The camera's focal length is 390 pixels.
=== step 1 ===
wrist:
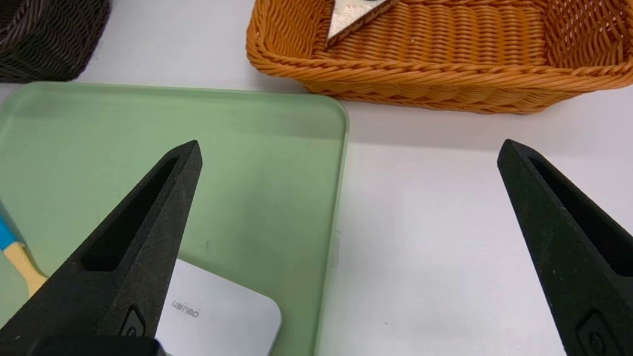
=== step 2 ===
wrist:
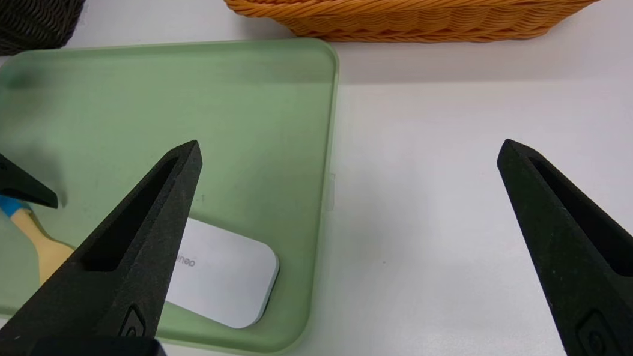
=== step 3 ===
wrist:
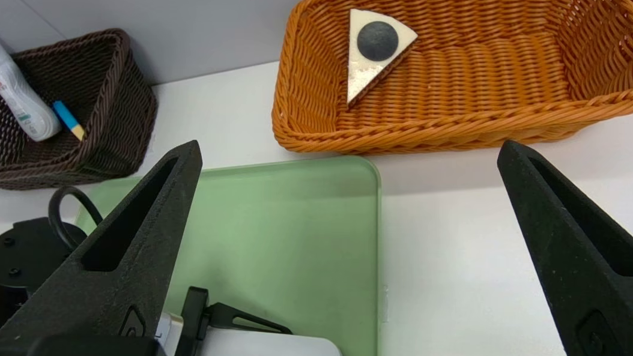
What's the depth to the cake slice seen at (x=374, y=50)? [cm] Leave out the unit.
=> 38.1
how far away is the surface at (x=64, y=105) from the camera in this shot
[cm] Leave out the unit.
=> 59.7
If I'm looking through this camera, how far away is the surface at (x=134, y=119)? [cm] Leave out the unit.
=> 49.4
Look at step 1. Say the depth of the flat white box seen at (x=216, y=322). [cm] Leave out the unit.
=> 27.7
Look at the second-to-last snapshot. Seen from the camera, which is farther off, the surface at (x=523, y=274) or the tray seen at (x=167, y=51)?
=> tray seen at (x=167, y=51)
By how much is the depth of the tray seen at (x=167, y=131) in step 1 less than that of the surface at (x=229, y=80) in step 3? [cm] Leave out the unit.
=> 14.3
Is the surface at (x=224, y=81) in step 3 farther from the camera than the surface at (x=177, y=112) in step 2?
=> yes
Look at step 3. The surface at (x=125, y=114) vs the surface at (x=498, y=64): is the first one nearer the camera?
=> no
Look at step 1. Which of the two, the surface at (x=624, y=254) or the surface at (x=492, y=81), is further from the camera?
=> surface at (x=492, y=81)
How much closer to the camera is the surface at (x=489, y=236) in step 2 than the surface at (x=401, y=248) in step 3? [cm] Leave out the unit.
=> 7.0
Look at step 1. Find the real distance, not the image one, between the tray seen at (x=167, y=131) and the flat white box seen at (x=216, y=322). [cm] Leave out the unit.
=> 20.6
